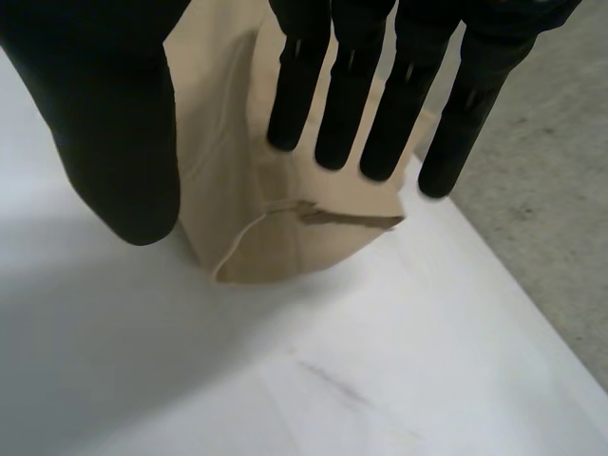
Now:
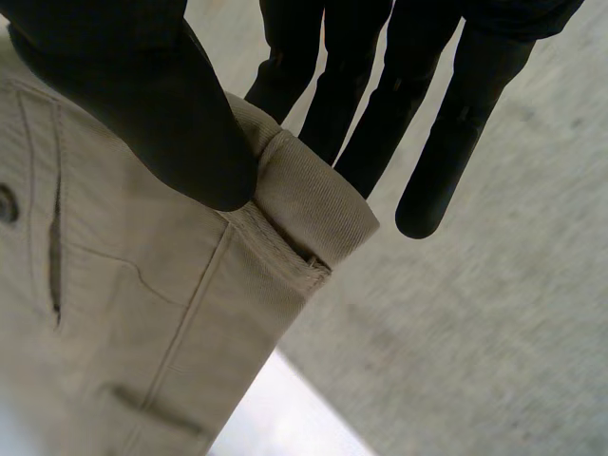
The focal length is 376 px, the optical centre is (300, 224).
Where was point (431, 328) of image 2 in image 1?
out of view
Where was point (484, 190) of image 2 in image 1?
out of view
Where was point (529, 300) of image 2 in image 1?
out of view
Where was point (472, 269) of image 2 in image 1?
out of view
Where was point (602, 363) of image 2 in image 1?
out of view
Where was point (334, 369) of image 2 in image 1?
[591, 311]
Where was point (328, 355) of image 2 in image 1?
[585, 294]
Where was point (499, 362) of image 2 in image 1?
out of view
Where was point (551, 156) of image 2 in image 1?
out of view
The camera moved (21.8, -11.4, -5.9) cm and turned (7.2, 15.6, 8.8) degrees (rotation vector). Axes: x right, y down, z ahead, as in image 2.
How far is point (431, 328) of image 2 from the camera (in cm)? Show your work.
Match in image 1: out of view, so can't triangulate
Estimated depth ≈ 60.5 cm
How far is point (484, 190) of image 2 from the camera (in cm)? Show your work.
Match in image 1: out of view, so can't triangulate
Estimated depth ≈ 56.5 cm
